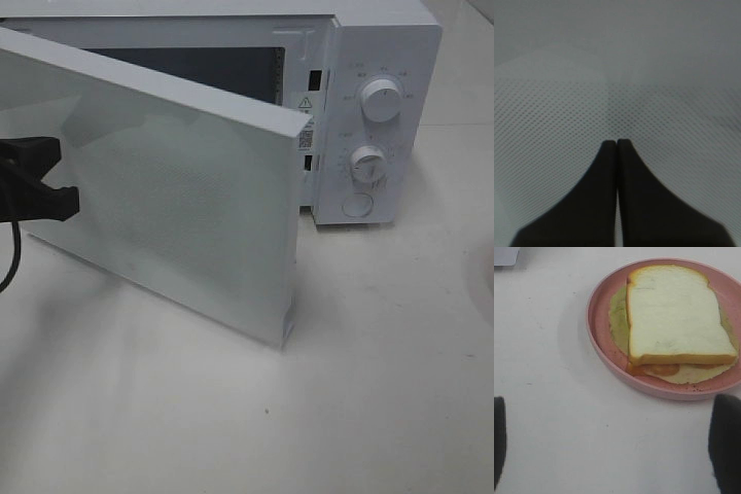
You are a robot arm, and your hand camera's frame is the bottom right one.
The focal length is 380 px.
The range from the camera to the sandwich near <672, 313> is 0.412 m.
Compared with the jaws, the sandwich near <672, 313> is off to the right.
